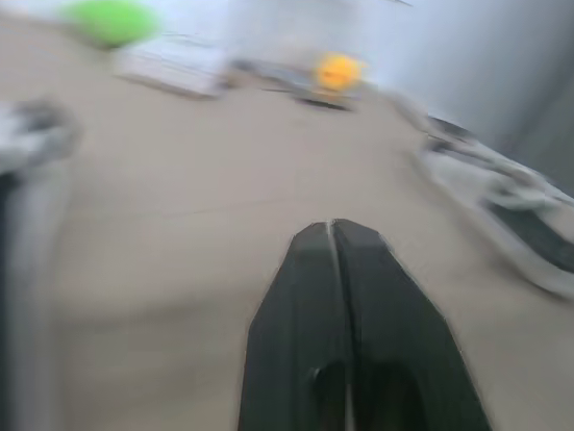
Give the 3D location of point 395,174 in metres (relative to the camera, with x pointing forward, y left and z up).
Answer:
(0.429, -0.114, 0.044)

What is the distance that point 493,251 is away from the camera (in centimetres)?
34.6

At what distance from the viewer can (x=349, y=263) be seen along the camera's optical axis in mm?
72

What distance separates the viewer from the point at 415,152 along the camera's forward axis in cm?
51.7

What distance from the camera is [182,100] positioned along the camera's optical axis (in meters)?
0.431

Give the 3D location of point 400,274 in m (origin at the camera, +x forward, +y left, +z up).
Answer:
(0.071, -0.020, -0.010)

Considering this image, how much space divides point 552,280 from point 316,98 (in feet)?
1.289

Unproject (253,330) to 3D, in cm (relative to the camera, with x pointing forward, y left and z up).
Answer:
(6.7, 0.5, -1.9)

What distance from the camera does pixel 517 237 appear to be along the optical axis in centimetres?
33.4

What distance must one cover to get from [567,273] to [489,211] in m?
0.083

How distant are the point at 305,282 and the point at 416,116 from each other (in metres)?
0.672

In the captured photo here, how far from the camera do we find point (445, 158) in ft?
1.406

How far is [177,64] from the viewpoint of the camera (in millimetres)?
451

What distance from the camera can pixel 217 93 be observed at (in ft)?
1.589

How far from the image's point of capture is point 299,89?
0.600 metres

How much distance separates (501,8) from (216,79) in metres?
0.714

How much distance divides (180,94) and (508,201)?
0.349 meters
